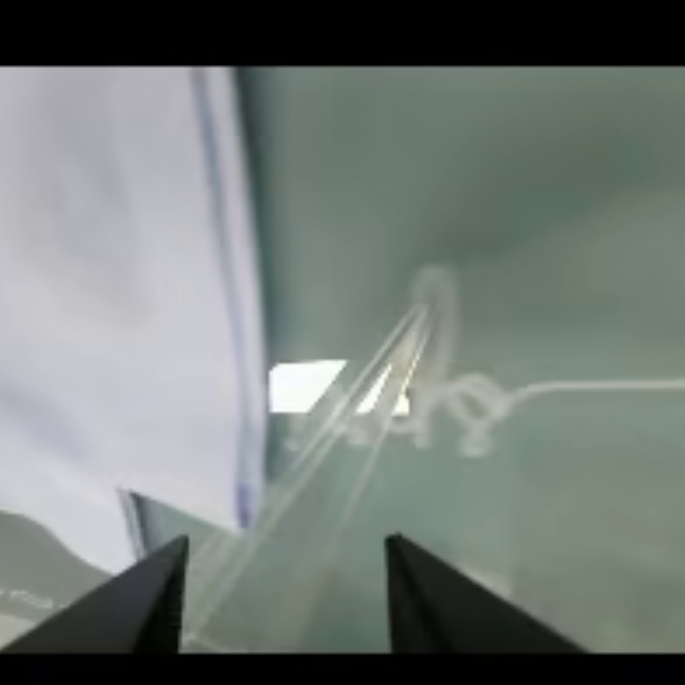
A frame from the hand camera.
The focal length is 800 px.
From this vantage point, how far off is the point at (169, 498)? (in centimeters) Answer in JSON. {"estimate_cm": 26.1}
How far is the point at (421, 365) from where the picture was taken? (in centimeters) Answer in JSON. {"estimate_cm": 18.3}
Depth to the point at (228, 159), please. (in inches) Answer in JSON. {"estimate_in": 6.8}
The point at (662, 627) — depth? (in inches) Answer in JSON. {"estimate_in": 7.7}
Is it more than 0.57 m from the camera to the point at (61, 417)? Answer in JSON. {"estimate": false}
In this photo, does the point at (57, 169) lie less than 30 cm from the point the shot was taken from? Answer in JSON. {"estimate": true}
